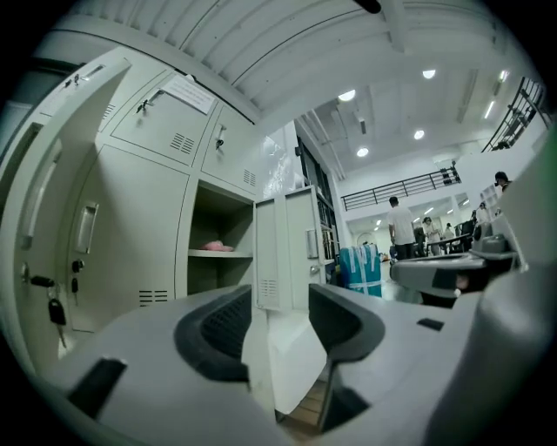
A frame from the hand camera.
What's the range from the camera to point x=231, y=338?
About 7.4 cm from the camera.

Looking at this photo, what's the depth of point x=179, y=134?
The depth is 30.8 cm.

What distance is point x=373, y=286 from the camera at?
Somewhere near 110.4 cm.

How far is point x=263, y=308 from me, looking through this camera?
44.4 cm, roughly.

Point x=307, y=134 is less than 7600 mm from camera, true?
yes

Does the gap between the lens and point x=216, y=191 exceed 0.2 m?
yes

